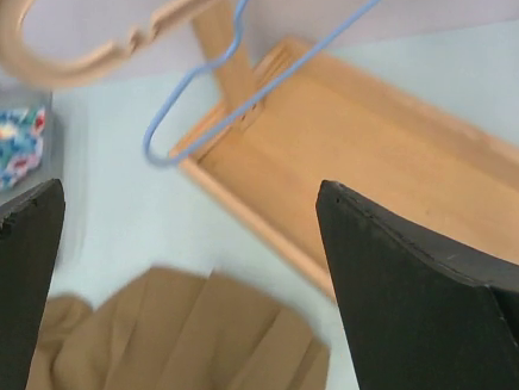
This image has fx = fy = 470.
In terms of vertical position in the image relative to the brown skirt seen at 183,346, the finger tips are further up.
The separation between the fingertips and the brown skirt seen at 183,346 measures 399 mm.
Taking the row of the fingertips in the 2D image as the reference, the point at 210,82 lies above it.
